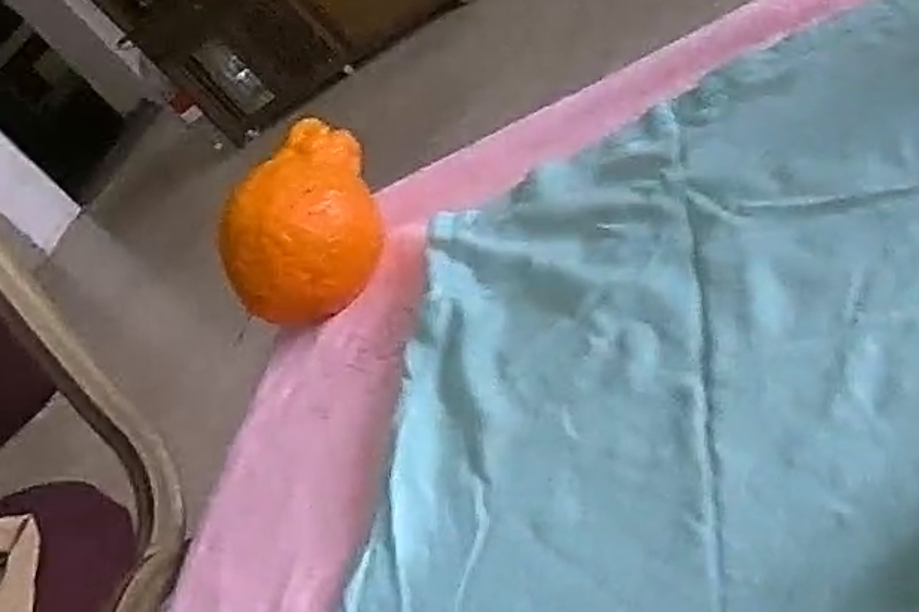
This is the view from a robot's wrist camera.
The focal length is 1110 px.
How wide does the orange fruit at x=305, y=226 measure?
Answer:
About 97 millimeters
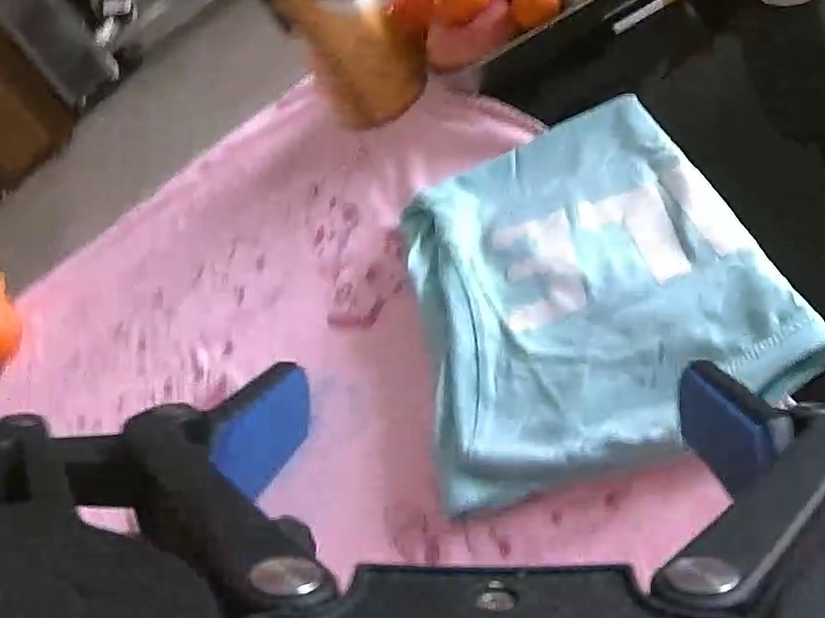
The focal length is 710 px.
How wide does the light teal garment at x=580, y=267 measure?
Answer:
About 191 millimeters
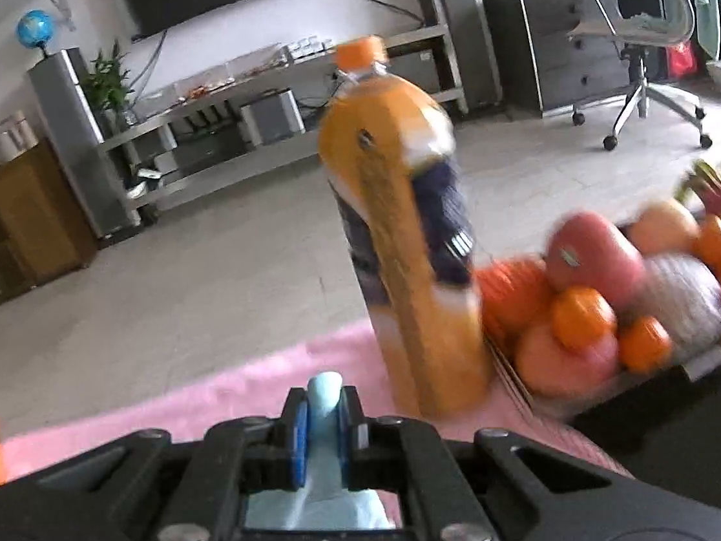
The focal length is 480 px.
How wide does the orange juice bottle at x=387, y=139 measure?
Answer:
About 80 millimeters
